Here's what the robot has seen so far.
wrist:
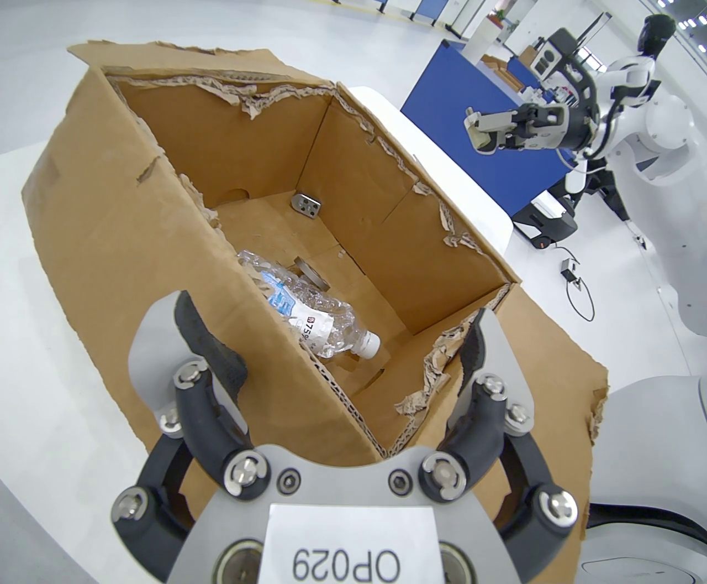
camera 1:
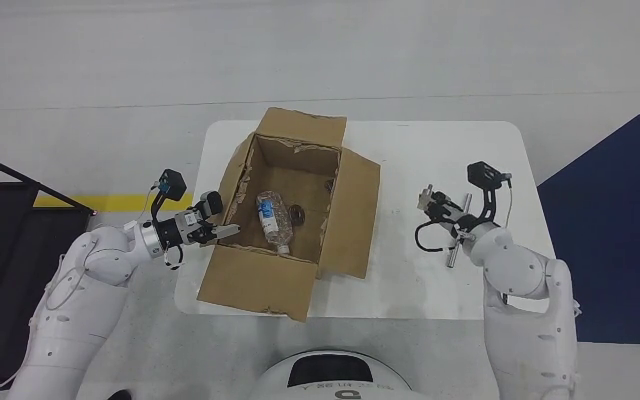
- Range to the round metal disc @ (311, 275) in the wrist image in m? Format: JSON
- {"answer_m": 0.315}
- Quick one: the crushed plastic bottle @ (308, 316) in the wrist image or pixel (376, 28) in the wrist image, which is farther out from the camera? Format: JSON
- {"answer": "pixel (376, 28) in the wrist image"}
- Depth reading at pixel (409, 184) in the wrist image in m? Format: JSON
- {"answer_m": 0.296}
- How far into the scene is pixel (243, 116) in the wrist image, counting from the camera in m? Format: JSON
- {"answer_m": 0.255}
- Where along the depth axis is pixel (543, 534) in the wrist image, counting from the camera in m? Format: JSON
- {"answer_m": 0.055}
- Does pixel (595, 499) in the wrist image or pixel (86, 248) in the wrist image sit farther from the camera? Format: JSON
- {"answer": "pixel (595, 499) in the wrist image"}
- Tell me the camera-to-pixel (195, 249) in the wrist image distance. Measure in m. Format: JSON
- {"answer_m": 0.142}
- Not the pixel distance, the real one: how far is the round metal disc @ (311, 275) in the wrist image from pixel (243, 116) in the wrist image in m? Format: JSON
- {"answer_m": 0.176}
